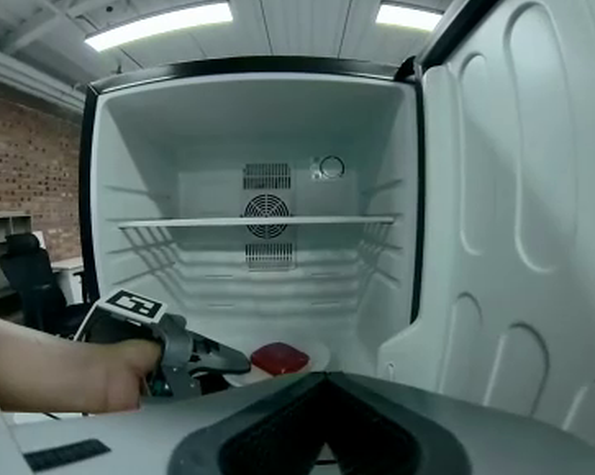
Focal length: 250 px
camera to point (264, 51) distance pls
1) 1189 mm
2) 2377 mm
2) 2377 mm
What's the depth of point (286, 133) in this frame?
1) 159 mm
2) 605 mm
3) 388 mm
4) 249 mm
3) 388 mm
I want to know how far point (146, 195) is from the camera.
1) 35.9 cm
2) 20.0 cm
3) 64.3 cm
1) 35.9 cm
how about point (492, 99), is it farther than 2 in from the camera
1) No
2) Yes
2) Yes
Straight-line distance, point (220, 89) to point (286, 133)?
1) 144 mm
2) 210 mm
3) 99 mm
1) 144 mm
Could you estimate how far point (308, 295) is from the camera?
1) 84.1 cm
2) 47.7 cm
2) 47.7 cm
